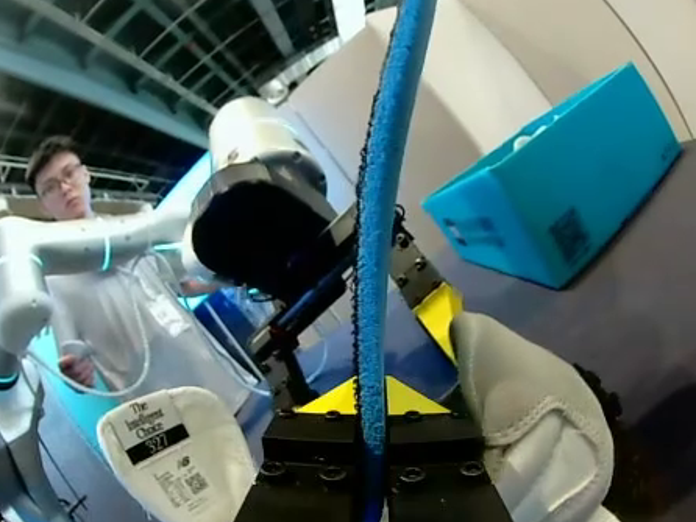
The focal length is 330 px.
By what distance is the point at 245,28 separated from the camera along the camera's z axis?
4.546 m

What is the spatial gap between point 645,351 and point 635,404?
0.136 feet

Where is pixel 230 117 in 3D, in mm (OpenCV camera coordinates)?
(-134, -158, 326)

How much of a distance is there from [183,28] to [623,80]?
227.37 inches

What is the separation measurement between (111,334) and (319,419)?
0.861 metres

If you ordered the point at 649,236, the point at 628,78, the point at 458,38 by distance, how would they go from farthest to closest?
the point at 458,38 → the point at 628,78 → the point at 649,236

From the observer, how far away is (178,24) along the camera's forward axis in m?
3.621

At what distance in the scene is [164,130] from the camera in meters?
5.073

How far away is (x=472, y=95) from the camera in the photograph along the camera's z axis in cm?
147.8

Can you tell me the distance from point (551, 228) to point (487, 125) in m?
1.474

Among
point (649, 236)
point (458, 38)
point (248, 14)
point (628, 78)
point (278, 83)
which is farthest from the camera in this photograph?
point (278, 83)

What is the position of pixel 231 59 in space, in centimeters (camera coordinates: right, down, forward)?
(-227.5, -377.0, 510.5)

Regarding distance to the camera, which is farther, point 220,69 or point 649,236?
point 220,69

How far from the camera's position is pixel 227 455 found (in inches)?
5.16

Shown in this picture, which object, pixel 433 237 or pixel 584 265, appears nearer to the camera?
pixel 584 265

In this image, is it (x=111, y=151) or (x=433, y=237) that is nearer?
(x=433, y=237)

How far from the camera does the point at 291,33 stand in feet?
16.763

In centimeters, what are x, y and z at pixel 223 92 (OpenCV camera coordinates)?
(-260.3, -341.8, 577.5)

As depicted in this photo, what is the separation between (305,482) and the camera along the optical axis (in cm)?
6.3

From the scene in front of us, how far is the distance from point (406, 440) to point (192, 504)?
120 mm

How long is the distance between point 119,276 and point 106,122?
540.4 centimetres

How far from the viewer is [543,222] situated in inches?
10.60

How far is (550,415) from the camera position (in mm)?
69
